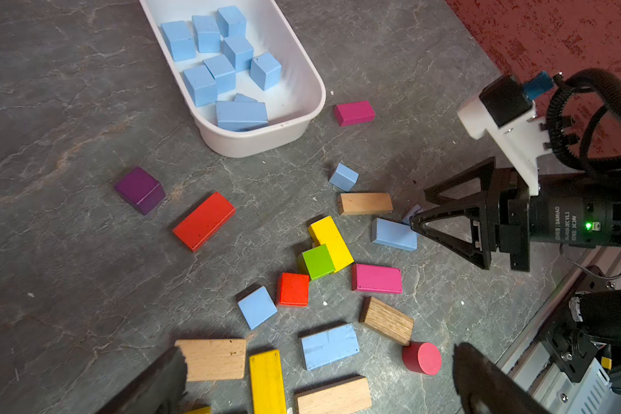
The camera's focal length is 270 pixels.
approx. length of the small blue block at <332, 344> (cm):
6
the blue cube at <198, 78> distance from viewpoint (cm):
33
depth at the small blue block at <332, 344> (cm):
28
measured distance the small blue block at <332, 344> to the brown block at <385, 319> (cm):
7
